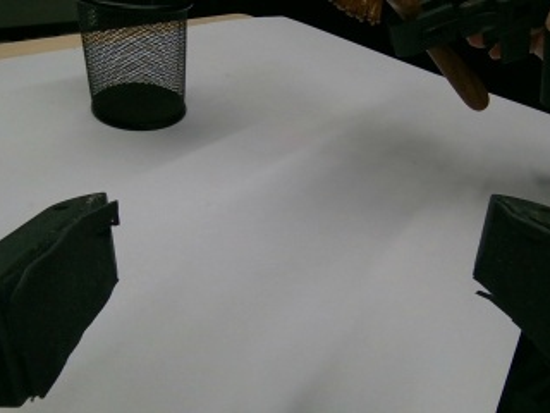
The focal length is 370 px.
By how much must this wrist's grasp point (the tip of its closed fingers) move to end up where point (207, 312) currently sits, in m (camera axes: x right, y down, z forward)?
(-0.045, 0.054, 0.085)

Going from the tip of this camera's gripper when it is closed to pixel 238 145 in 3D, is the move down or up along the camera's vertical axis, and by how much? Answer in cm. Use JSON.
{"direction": "up", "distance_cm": 5.5}

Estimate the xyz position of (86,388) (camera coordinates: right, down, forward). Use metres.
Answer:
(-0.081, 0.078, 0.158)

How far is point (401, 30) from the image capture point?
25.5cm

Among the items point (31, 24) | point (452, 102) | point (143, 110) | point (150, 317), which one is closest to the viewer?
point (150, 317)

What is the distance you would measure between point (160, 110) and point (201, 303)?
187 mm

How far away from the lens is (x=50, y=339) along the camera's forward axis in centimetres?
6.8

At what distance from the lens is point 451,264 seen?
0.26 metres

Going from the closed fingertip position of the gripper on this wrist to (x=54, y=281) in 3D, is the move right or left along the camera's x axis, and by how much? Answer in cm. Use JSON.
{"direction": "left", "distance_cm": 5.0}

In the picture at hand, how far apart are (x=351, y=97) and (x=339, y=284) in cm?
28.8

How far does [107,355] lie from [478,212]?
0.29 m

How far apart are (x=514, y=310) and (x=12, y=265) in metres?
0.10

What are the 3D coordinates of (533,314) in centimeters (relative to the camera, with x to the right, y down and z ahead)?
(5.4, 2.2, 7.7)

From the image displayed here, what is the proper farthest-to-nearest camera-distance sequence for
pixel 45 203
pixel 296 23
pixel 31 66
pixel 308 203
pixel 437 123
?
pixel 296 23
pixel 437 123
pixel 31 66
pixel 308 203
pixel 45 203

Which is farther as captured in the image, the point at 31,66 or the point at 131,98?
the point at 31,66

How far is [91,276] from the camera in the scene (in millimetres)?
81

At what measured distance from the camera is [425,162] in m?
0.36

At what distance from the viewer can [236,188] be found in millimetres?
279

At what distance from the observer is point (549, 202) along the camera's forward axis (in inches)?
13.44

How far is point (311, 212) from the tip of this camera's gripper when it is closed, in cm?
16.2

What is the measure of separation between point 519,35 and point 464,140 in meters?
0.18

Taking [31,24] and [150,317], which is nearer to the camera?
[150,317]

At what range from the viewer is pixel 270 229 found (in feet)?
0.83

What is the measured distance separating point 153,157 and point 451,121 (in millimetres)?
345

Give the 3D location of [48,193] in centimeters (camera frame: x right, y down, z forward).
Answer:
(-14.8, -0.8, 24.2)

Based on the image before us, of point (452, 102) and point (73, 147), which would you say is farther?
point (452, 102)

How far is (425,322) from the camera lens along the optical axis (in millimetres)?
215
